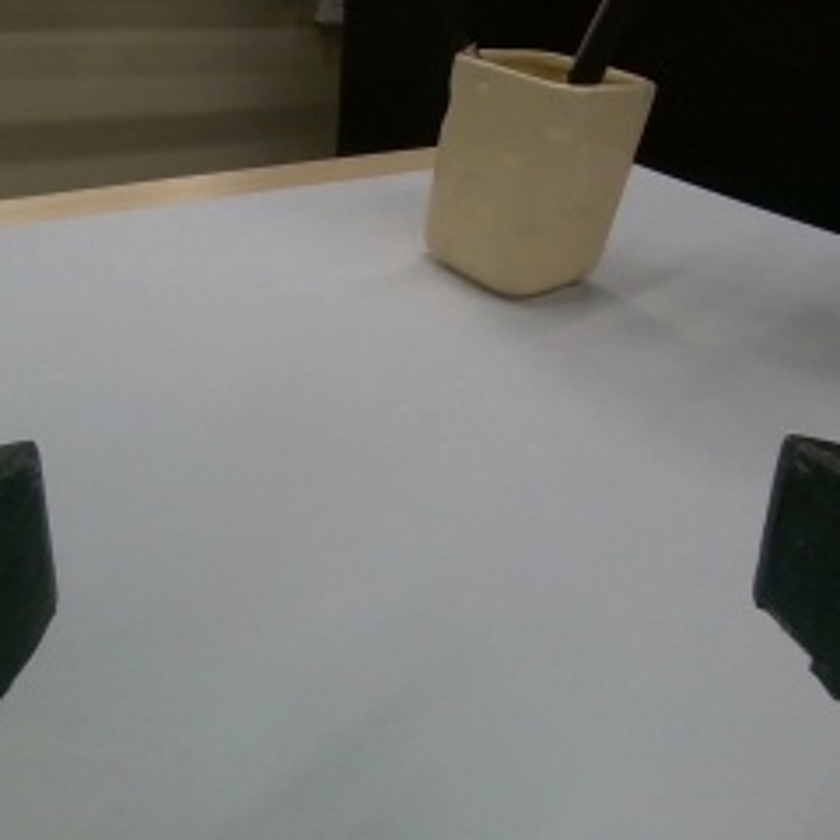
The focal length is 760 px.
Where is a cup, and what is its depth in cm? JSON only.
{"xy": [537, 145], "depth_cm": 35.7}
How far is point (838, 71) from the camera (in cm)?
77.0
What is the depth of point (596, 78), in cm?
36.6
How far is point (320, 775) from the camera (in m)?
0.18
